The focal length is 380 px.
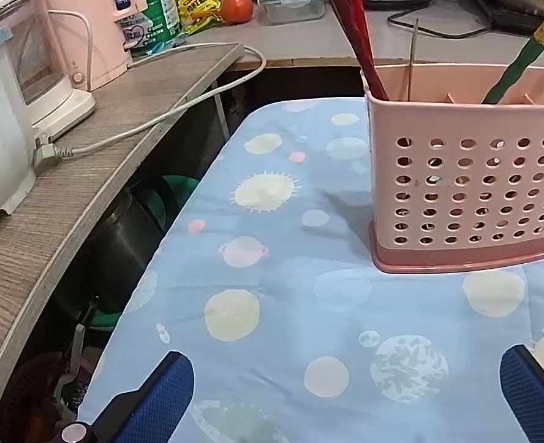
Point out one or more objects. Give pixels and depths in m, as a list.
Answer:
- perforated pink plastic utensil basket (484, 186): 0.214 m

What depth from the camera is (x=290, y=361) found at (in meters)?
0.249

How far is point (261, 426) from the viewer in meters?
0.219

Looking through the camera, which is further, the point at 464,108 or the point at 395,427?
the point at 395,427

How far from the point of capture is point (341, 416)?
0.213 metres

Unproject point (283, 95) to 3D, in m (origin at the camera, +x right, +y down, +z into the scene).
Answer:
(0.016, -0.226, 0.654)

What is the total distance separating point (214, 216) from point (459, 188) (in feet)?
0.779

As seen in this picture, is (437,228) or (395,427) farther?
(437,228)

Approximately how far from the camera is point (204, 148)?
2.305ft

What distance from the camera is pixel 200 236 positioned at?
14.17 inches

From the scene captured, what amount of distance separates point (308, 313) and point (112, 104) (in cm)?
41.3

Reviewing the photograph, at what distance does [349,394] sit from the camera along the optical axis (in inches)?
8.76

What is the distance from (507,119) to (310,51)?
455 millimetres

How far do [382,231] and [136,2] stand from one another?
22.22 inches

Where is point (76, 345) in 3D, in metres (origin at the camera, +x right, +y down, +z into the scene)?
(-0.281, 0.165, 0.459)

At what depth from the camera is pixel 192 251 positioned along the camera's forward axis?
0.347 metres

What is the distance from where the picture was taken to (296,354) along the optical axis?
0.252m

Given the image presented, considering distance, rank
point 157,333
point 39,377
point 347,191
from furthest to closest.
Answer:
1. point 39,377
2. point 347,191
3. point 157,333
